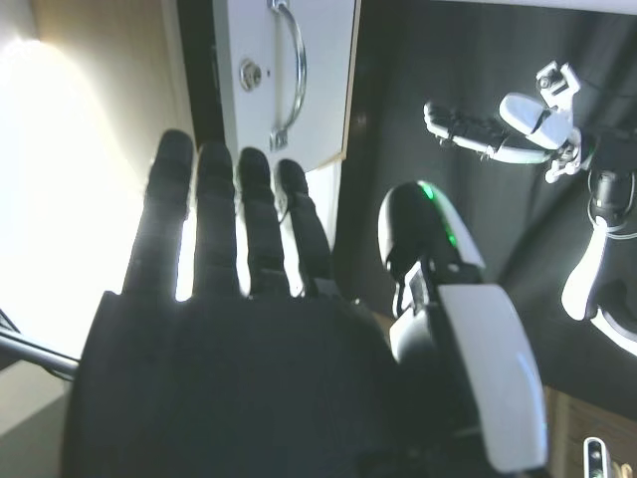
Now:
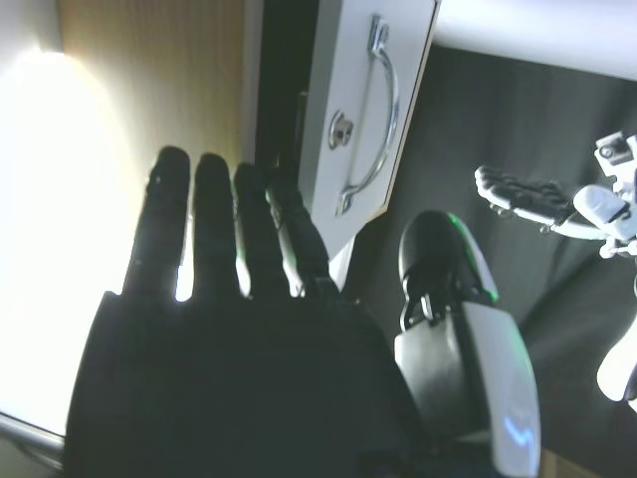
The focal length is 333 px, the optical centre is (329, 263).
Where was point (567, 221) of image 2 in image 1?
[502, 147]
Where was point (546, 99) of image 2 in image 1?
[509, 39]
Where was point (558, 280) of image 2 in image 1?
[536, 218]
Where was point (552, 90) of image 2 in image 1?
[514, 29]
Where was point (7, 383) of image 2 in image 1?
[31, 320]
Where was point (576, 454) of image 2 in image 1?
[566, 383]
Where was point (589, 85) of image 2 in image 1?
[549, 20]
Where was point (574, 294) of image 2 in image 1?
[552, 230]
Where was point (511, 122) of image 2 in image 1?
[477, 67]
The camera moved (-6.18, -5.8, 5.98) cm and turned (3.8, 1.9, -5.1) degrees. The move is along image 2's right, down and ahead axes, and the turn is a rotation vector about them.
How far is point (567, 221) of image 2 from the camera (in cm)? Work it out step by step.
In image 1: (502, 147)
Lens distortion: small
Without the rotation = (502, 147) rotated by (-3.8, -1.9, 5.1) degrees = (493, 188)
Shift in x = 493 - 567 = -74 px
Pixels from centre = 493 - 329 = 164 px
Depth = (focal length * move right - pixels from centre * move ahead) / shift = (333 * (-6.18) - 164 * 5.98) / (-74) = (-2057.94 - 980.72) / (-74) = -3038.66 / (-74) = 41.1 cm
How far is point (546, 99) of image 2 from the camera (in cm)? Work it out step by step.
In image 1: (509, 39)
Lens distortion: too large to triangulate
Depth by eye ≈ 76.1 cm
